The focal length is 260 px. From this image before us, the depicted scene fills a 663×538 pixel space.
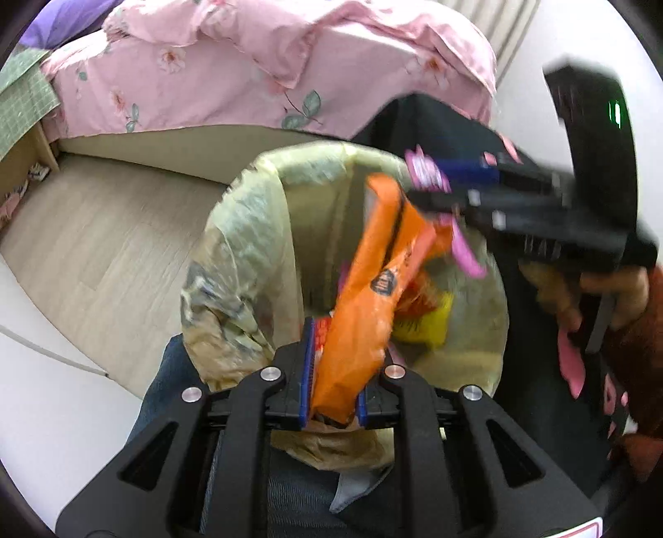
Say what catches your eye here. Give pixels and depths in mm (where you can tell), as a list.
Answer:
- orange snack bag (367, 299)
- wood floor (103, 249)
- yellowish plastic bag (247, 249): 137 mm
- yellow packet (423, 327): 192 mm

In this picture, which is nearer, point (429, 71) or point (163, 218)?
point (429, 71)

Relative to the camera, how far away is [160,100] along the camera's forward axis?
0.478 metres

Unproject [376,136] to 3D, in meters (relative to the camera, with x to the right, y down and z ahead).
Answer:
(0.079, -0.229, 0.395)

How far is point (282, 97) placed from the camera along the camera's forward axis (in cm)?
46.0

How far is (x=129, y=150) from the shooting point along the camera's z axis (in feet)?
2.153

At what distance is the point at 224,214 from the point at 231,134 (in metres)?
0.570

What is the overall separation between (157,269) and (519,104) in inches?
87.87

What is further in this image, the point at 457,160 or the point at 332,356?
the point at 457,160

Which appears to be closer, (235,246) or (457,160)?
(235,246)

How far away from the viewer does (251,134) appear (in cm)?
56.2

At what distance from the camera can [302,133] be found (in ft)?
1.752

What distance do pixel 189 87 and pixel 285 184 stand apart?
0.583 metres

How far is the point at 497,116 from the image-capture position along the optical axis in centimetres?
133.8

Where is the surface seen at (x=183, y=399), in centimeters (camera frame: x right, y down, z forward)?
(-4.5, 4.1, 6.2)

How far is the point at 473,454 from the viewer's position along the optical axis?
0.146 feet

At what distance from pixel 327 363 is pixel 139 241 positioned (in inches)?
32.15

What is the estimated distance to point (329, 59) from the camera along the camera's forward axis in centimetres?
37.3
